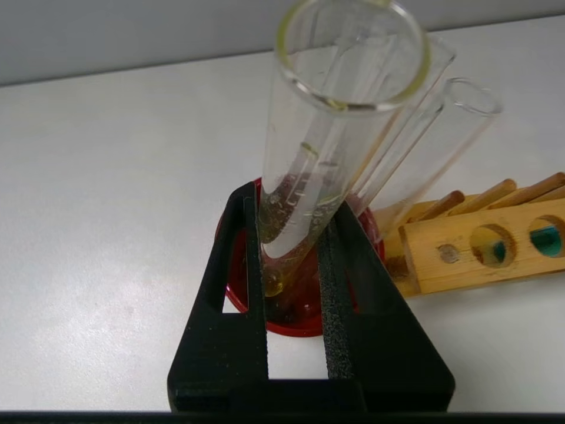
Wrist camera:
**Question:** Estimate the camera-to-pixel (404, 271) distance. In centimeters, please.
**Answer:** The depth of pixel (404, 271) is 24.5 centimetres.

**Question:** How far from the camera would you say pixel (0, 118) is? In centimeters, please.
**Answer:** Pixel (0, 118) lies at roughly 29.2 centimetres from the camera.

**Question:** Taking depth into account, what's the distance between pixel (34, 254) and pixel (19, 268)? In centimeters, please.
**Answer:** The straight-line distance between pixel (34, 254) and pixel (19, 268) is 1.4 centimetres.

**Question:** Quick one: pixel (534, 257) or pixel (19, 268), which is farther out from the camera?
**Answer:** Comparing pixel (19, 268) with pixel (534, 257), the object at greater depth is pixel (19, 268).

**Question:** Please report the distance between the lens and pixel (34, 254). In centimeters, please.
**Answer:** Relative to the camera, pixel (34, 254) sits at a depth of 26.2 centimetres.

